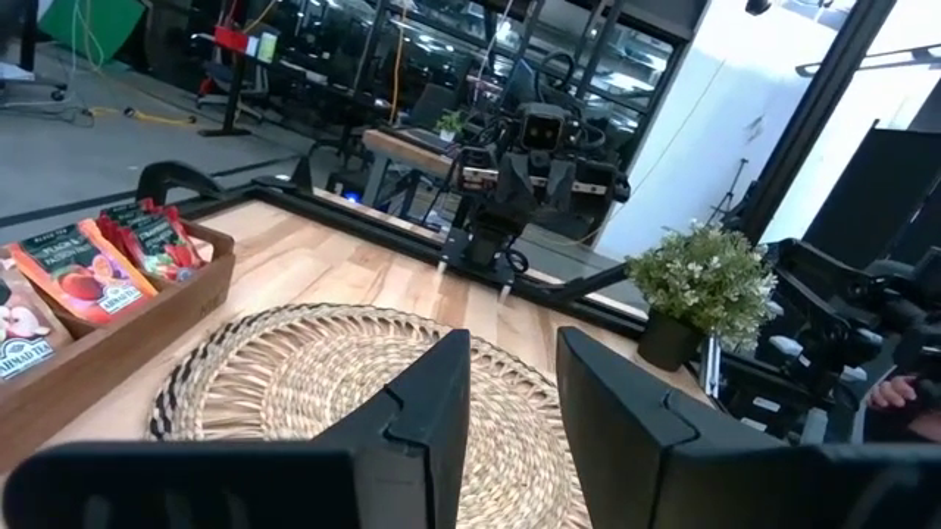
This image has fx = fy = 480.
**Question:** Determine the physical width of the orange tea sachet seen at x=77, y=266.
[a] 139 mm
[b] 32 mm
[c] 16 mm
[d] 67 mm
**Answer:** [d]

**Question:** Camera distance of the orange tea sachet seen at x=77, y=266?
[a] 201 mm
[b] 309 mm
**Answer:** [b]

